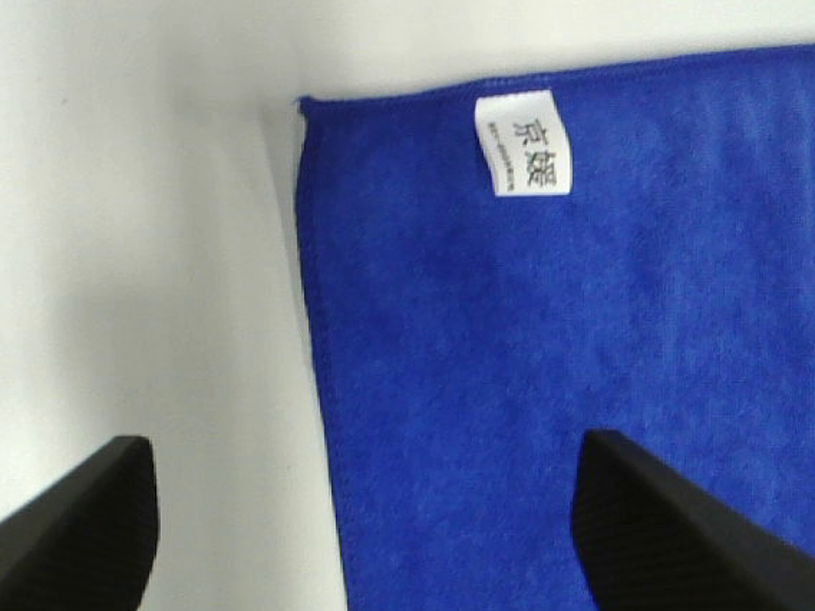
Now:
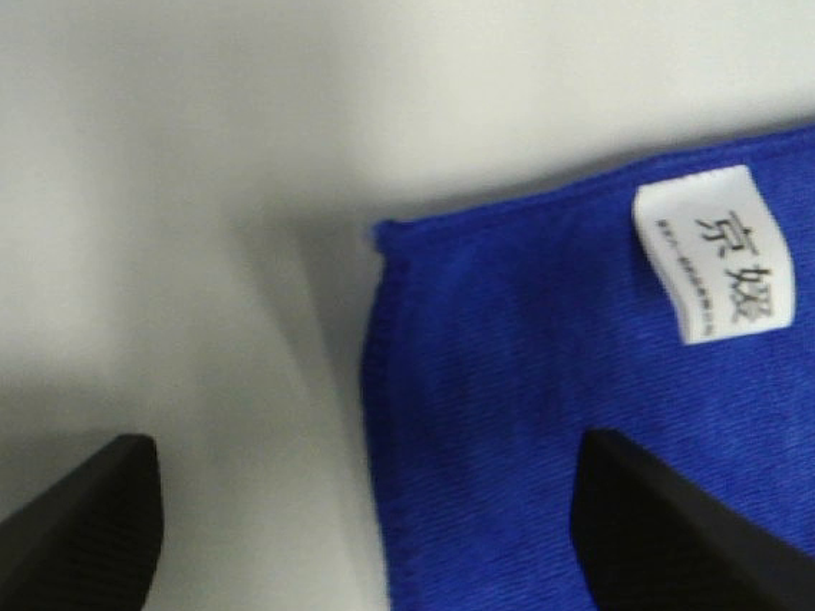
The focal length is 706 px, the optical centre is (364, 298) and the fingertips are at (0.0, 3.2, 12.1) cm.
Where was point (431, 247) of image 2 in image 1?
[337, 121]
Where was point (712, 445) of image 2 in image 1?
[530, 281]
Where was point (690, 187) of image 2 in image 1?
[512, 101]
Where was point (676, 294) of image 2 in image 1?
[493, 165]
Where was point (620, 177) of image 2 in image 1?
[461, 89]
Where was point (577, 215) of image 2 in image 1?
[437, 115]
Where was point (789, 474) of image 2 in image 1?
[586, 310]
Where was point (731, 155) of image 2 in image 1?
[537, 82]
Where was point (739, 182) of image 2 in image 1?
[543, 101]
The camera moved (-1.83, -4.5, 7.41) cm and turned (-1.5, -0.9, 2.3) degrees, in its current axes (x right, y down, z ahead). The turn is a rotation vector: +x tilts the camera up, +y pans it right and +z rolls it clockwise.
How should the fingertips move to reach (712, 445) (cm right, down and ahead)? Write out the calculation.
Match in image 1: (530, 281)
Lens distortion: small
Corrected for the turn = (530, 281) rotated by (1.5, 0.9, -2.3) degrees = (541, 255)
Disparity in y = 255 - 445 = -190 px
Pixels from centre = 255 - 298 = -43 px
Depth = (focal length · move down - pixels from centre · move ahead) / disparity = (706 · (-4.5) - (-43) · 7.41) / (-190) = (-3177 - (-318.63)) / (-190) = -2858.37 / (-190) = 15.0 cm
Right of the camera = (x - centre x) · depth / focal length = (712 - 364) · 15.0 / 706 = 7.4 cm
Down from the camera = (y - centre y) · depth / focal length = (445 - 298) · 15.0 / 706 = 3.1 cm
From the fingertips = (right, down, depth) - fingertips = (7.4, 3.1, 15.0) - (0.0, 3.2, 12.1) = (7.4, -0.1, 2.9) cm
Between the fingers? no
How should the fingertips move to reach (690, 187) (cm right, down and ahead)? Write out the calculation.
Match in image 1: (512, 101)
Lens distortion: small
Corrected for the turn = (512, 101) rotated by (1.5, 0.9, -2.3) degrees = (516, 74)
Disparity in x = 516 - 690 = -174 px
Pixels from centre = 516 - 364 = 152 px
Depth = (focal length · move right - pixels from centre · move ahead) / disparity = (706 · (-1.83) - 152 · 7.41) / (-174) = (-1291.98 - 1126.32) / (-174) = -2418.3 / (-174) = 13.9 cm
Right of the camera = (x - centre x) · depth / focal length = (690 - 364) · 13.9 / 706 = 6.4 cm
Down from the camera = (y - centre y) · depth / focal length = (187 - 298) · 13.9 / 706 = -2.2 cm
From the fingertips = (right, down, depth) - fingertips = (6.4, -2.2, 13.9) - (0.0, 3.2, 12.1) = (6.4, -5.4, 1.8) cm
Between the fingers? no
